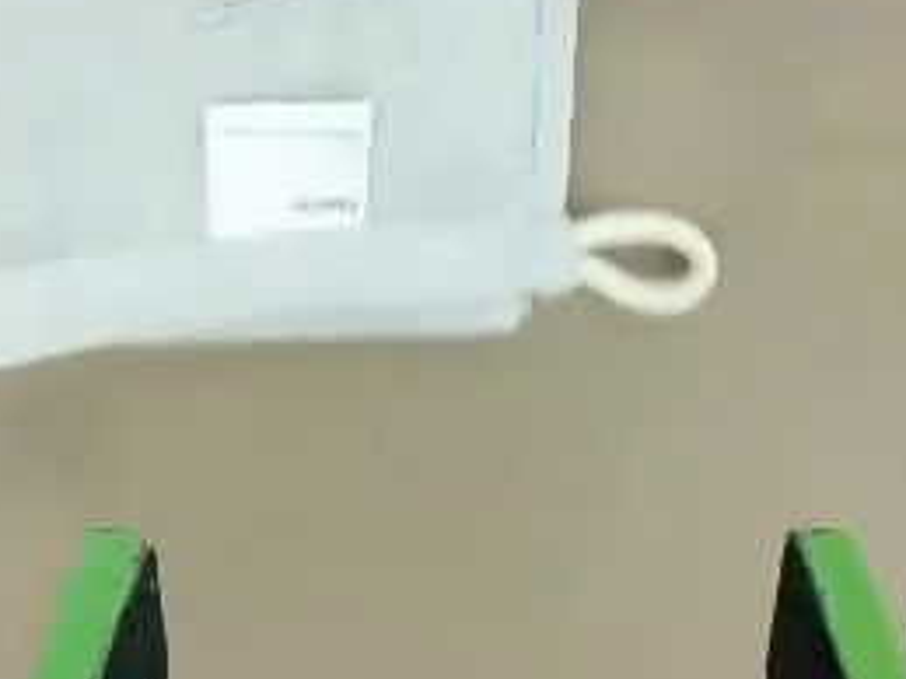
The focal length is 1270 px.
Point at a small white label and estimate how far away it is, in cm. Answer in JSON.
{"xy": [285, 162], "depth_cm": 24.5}
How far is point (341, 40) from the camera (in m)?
0.239
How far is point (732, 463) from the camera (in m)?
0.300
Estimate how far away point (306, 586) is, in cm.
28.1
